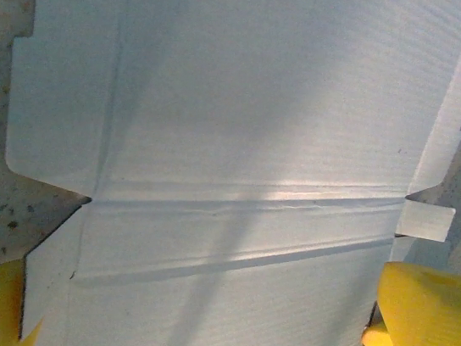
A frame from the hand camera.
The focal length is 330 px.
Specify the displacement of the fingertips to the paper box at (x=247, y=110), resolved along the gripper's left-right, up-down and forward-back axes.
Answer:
Right: 0.5 inches / up: 1.2 inches / forward: 2.3 inches.
